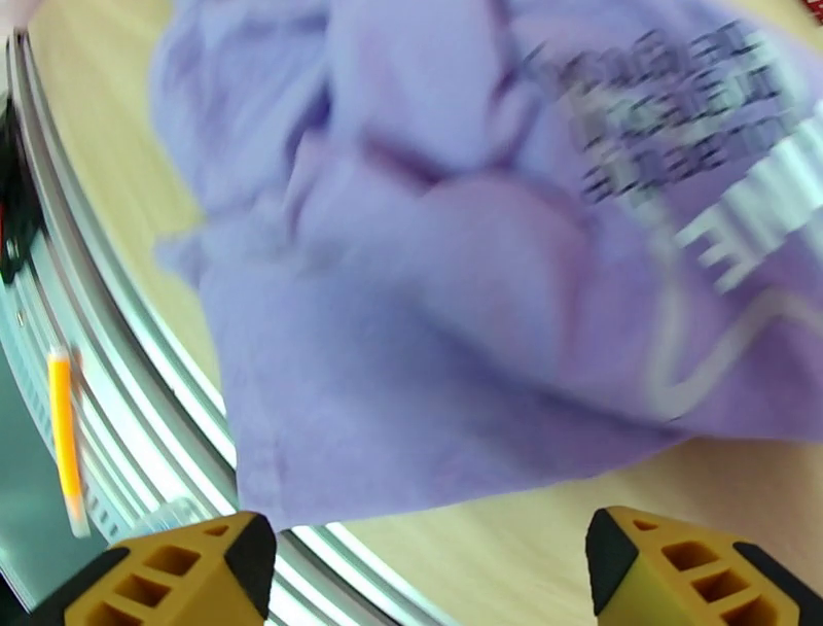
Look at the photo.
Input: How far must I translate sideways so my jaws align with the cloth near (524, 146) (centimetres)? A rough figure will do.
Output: 4 centimetres right
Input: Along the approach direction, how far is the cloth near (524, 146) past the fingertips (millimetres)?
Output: 113 millimetres
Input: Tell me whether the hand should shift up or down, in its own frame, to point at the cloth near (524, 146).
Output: up
